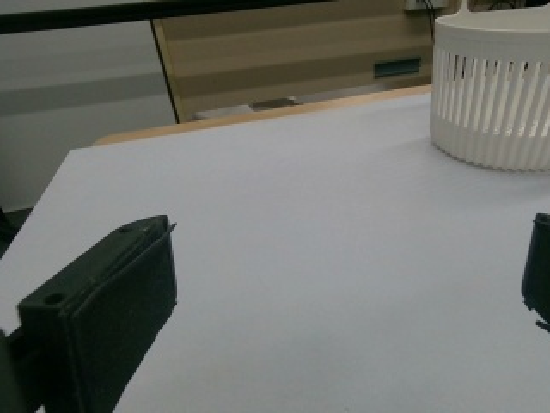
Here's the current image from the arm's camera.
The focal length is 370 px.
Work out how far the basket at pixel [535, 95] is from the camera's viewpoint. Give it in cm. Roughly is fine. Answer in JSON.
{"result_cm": 23}
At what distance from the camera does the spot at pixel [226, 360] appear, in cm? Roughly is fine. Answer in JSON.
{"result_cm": 17}
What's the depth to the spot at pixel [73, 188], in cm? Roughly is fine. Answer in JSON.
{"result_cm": 33}
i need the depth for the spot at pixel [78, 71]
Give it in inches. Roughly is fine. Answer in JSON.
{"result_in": 49}
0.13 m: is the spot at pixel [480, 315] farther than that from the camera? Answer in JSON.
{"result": true}
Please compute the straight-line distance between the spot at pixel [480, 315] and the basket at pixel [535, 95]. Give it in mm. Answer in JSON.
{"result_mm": 163}
